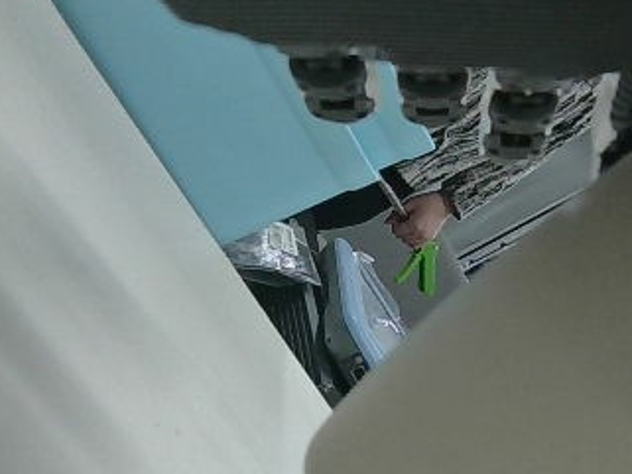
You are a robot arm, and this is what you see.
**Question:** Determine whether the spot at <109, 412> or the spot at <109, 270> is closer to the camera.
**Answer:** spot at <109, 412>

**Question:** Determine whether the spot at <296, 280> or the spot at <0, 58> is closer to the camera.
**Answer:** spot at <0, 58>

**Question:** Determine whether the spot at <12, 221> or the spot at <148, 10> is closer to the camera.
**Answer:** spot at <12, 221>

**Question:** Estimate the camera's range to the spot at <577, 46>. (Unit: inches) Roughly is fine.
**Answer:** 3

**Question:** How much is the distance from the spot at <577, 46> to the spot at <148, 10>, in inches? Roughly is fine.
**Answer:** 15

